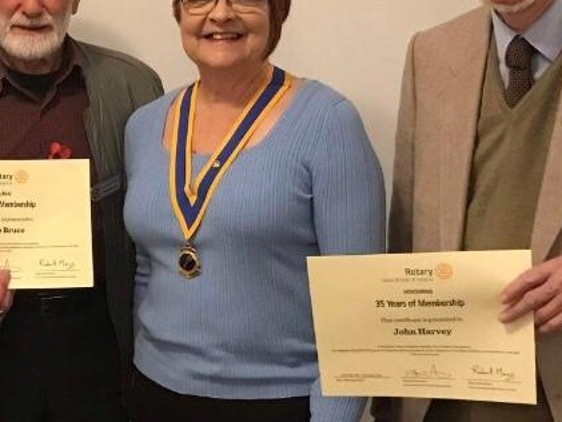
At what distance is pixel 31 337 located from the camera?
1957 millimetres

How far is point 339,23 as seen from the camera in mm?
2398

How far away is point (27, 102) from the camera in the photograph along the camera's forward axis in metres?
2.01

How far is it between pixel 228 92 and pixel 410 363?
0.58 meters

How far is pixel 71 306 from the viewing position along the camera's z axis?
6.48ft

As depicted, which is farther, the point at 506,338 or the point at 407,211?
the point at 407,211

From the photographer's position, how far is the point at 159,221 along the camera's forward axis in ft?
5.80

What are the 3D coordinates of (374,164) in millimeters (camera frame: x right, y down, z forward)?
(158, -79, 1804)

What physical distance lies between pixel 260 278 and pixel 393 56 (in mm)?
878

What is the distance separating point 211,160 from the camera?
1764 mm

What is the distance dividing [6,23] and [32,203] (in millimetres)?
398

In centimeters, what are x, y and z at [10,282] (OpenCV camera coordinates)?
(-49, 13, 178)

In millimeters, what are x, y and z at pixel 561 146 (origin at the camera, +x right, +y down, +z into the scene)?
(422, -97, 1638)

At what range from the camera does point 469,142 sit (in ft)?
5.63

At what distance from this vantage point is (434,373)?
1629 mm

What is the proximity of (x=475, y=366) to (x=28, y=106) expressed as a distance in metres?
1.00

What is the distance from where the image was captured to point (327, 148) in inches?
68.6

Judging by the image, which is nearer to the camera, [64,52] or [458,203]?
[458,203]

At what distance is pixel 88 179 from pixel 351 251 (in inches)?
19.2

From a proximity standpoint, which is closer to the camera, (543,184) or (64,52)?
(543,184)

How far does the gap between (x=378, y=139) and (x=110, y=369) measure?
87 centimetres
